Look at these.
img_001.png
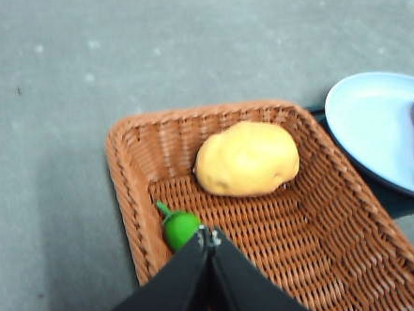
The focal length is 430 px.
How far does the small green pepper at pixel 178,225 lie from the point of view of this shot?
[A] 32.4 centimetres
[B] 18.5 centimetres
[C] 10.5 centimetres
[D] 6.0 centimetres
A
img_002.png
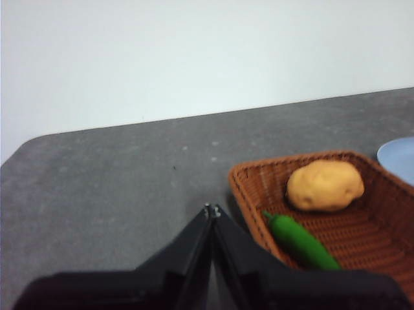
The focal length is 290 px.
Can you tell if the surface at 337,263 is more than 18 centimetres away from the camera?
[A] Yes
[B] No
A
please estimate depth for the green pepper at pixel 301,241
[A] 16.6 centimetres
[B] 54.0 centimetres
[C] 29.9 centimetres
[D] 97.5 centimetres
C
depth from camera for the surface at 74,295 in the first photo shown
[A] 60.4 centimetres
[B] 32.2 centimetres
B
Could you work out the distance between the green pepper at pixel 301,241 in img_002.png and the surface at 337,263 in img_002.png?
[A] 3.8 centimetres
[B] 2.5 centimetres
A
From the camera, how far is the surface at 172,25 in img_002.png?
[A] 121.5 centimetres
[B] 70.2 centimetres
B
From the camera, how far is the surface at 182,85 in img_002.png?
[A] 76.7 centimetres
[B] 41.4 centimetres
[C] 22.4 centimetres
A
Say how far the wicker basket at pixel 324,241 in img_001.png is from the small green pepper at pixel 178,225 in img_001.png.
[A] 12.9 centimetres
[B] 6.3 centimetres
A
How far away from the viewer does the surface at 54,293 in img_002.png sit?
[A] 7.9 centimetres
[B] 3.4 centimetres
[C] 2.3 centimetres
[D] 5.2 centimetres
D
